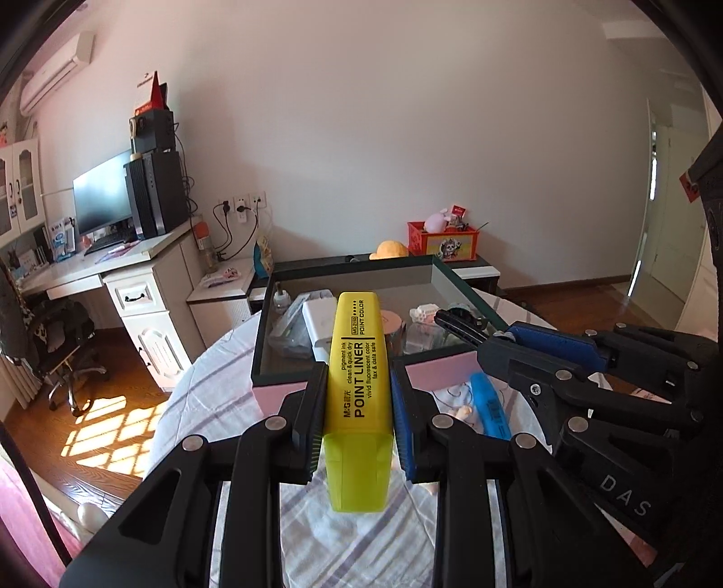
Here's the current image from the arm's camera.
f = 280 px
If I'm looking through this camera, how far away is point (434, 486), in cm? Roughly 18 cm from the viewpoint.
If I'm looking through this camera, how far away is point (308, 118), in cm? Roughly 113 cm from the viewpoint.
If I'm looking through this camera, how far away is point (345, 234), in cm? Roughly 144 cm from the viewpoint.
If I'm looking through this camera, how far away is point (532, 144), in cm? Roughly 128 cm from the viewpoint.
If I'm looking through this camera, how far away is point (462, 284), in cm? Roughly 38 cm from the viewpoint.
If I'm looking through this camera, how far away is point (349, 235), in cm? Roughly 144 cm from the viewpoint.
